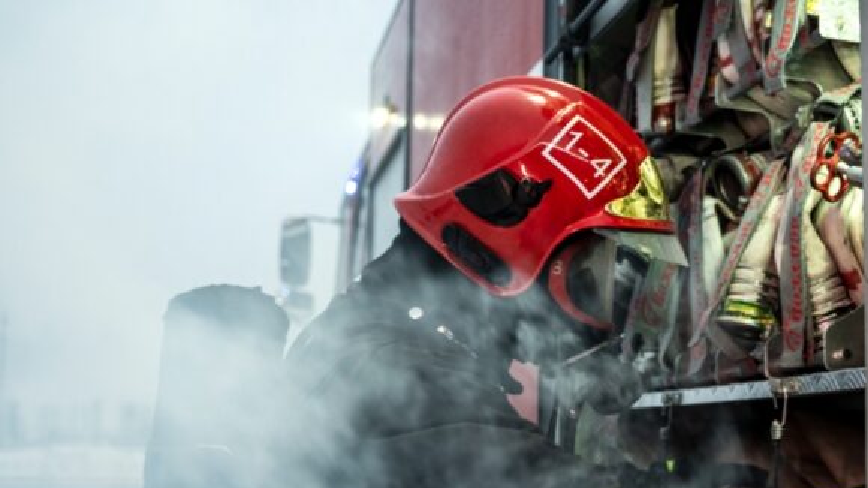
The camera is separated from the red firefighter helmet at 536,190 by 1.7m.
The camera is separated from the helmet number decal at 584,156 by 1.8m.
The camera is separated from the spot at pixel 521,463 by 1.5m.
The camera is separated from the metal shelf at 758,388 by 1.9m.
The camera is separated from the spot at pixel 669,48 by 2.3m.
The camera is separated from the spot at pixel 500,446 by 1.5m.
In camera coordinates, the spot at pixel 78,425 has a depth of 1.3m.
